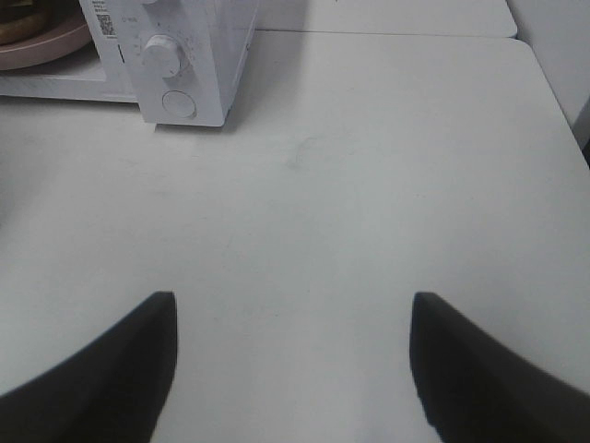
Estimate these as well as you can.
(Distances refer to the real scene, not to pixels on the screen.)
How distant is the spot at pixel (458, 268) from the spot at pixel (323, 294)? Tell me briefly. 12.7 centimeters or so.
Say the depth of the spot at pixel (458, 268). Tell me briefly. Roughly 41.9 centimeters.
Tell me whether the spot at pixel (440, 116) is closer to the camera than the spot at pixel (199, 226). no
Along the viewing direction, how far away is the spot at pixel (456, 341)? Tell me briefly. About 9.4 centimeters.
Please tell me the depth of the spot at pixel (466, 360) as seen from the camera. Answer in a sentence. It's roughly 9.0 centimeters from the lens.
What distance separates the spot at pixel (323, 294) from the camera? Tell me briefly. Around 40.1 centimeters.
